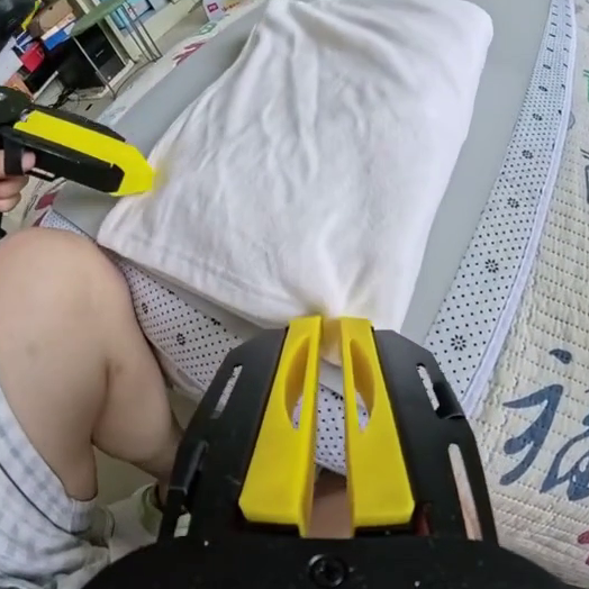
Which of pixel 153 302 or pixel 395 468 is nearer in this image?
pixel 395 468

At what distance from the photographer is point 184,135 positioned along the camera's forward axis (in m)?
0.256

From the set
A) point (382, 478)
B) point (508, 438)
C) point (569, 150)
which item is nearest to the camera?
point (382, 478)

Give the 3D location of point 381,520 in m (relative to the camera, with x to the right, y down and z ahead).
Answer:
(0.017, 0.045, 0.052)

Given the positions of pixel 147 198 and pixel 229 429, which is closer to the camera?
pixel 229 429

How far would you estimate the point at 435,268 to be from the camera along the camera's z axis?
190 millimetres

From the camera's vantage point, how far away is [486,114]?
219 mm

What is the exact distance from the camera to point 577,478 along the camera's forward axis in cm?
12.4

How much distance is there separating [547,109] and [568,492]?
0.330 meters

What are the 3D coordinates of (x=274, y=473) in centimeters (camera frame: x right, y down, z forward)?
(-0.5, 3.9, 6.4)

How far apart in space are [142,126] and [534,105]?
1.341ft

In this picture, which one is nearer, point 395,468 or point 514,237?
point 395,468

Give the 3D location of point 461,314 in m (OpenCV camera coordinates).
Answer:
(0.102, 0.010, 0.177)

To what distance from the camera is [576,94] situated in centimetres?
22.3

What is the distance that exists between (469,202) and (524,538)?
0.246 meters

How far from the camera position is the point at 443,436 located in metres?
0.067

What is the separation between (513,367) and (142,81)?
56.4 cm

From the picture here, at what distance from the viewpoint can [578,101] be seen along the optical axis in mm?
220

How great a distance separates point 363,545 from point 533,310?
20.5 cm

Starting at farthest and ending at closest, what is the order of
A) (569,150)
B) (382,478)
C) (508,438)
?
1. (569,150)
2. (508,438)
3. (382,478)

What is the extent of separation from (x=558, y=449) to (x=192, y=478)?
8.06 inches

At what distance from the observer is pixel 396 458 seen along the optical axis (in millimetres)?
64

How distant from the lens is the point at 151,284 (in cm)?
23.7
